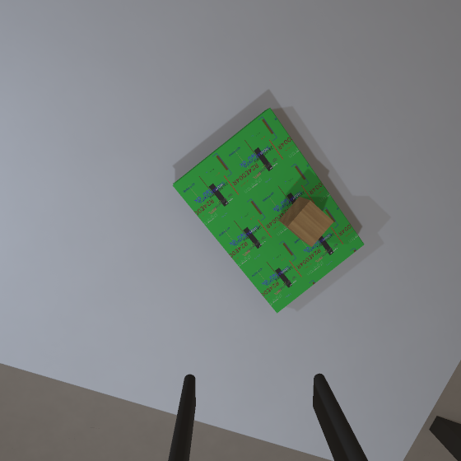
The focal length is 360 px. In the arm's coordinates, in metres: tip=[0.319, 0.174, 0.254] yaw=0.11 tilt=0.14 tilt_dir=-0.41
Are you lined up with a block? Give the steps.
Block: pixel (306, 221)
Spot straight below the gripper: (198, 217)
Offset right in the picture ≈ 0.112 m
Offset up in the picture ≈ 0.005 m
Picture right, in the arm's axes = (cos(yaw), sin(yaw)) = (cos(0.11), sin(0.11)) = (0.994, 0.110)
Picture up, in the arm's axes = (-sin(yaw), cos(yaw)) = (-0.110, 0.994)
Move = offset right × picture right + offset up × picture up = 0.112 × (0.994, 0.110) + 0.005 × (-0.110, 0.994) = (0.111, 0.017) m
Target = tip + move = (0.319, 0.174) + (0.111, 0.017) = (0.430, 0.191) m
Length of the move = √(0.111² + 0.017²) = 0.112 m
Lined up (within 0.02 m)? 0.112 ≥ 0.02, so no
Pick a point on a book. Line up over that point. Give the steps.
Book: pixel (255, 207)
Spot straight below the gripper: (198, 217)
Offset right in the picture ≈ 0.064 m
Offset up in the picture ≈ 0.015 m
Picture right, in the arm's axes = (cos(yaw), sin(yaw)) = (cos(0.11), sin(0.11)) = (0.994, 0.110)
Picture up, in the arm's axes = (-sin(yaw), cos(yaw)) = (-0.110, 0.994)
Move = offset right × picture right + offset up × picture up = 0.064 × (0.994, 0.110) + 0.015 × (-0.110, 0.994) = (0.062, 0.022) m
Target = tip + move = (0.319, 0.174) + (0.062, 0.022) = (0.381, 0.196) m
Length of the move = √(0.062² + 0.022²) = 0.066 m
Already lined up (within 0.02 m)? 0.066 ≥ 0.02, so no
